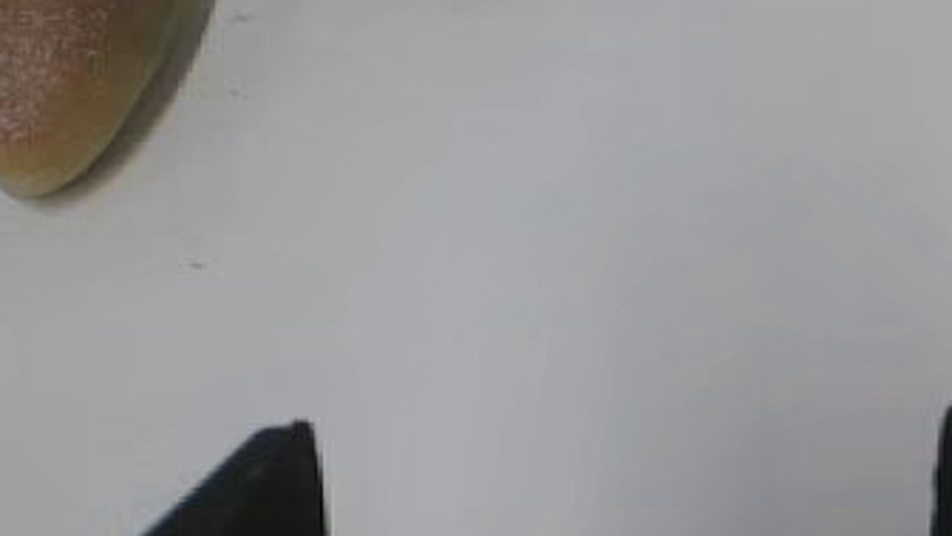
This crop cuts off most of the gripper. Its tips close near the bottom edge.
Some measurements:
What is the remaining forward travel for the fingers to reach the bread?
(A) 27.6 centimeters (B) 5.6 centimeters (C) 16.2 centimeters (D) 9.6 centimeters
(A) 27.6 centimeters
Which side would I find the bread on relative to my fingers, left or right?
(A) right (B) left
(B) left
